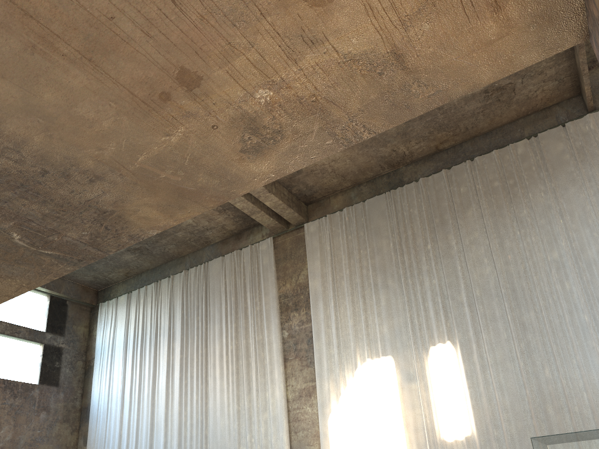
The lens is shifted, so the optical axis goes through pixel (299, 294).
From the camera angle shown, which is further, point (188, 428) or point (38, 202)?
point (188, 428)

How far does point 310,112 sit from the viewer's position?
365 cm

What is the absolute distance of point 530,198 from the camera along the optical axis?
11.2 m

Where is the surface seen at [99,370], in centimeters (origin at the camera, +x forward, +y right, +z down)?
(1739, -678, 259)

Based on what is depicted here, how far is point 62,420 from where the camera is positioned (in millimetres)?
16877

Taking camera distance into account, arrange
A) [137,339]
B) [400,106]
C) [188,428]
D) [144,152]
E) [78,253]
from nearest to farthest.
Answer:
[400,106] < [144,152] < [78,253] < [188,428] < [137,339]

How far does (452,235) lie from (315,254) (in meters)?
3.72

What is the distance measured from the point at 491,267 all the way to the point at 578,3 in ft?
28.3

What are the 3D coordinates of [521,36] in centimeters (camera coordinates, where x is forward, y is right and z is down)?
(318, 137, -159)

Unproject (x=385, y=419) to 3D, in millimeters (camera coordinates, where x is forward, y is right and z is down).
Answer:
(11446, 1921, 2796)

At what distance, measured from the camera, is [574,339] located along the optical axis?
984 centimetres

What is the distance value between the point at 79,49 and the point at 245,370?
11450 mm

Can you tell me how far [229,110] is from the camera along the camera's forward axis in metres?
3.58

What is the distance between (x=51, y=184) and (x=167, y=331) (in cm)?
1229

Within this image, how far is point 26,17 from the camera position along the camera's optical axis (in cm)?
283

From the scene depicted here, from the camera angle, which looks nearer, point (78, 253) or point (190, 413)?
point (78, 253)

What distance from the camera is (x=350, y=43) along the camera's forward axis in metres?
3.14

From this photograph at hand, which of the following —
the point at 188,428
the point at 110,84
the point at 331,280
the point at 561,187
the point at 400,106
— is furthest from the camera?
the point at 188,428

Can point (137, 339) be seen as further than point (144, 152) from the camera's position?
Yes

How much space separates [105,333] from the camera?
58.6 feet

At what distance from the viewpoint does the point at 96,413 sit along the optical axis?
1682cm

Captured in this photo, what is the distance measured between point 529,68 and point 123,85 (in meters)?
9.96

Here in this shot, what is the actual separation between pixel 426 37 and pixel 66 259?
4113mm
